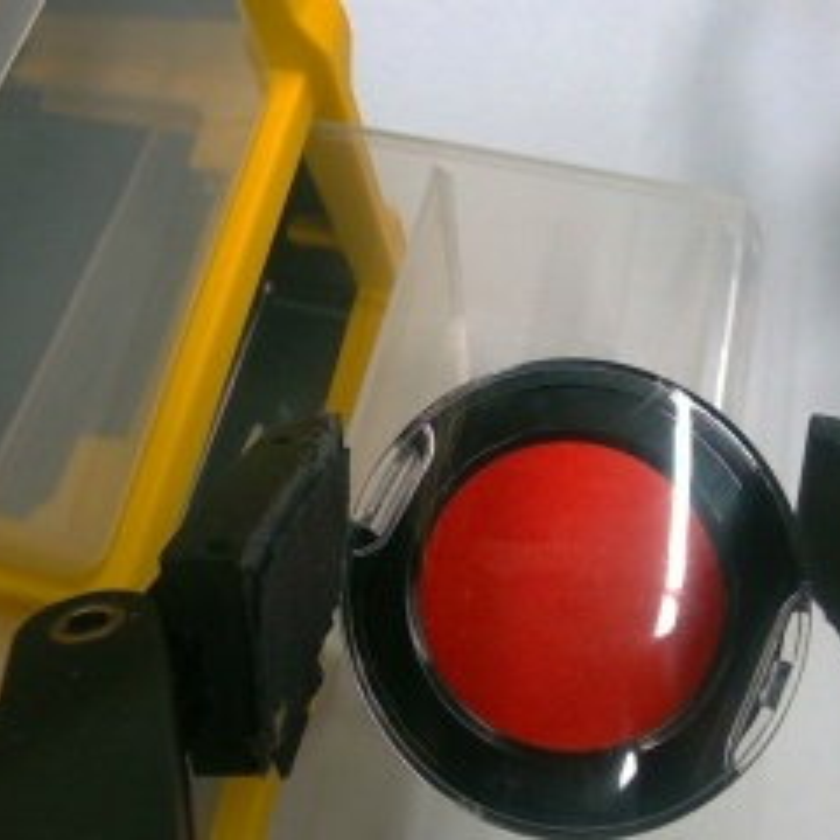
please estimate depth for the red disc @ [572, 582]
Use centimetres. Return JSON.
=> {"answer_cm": 8.7}
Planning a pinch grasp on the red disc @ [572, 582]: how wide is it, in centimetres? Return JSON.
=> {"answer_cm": 3.4}
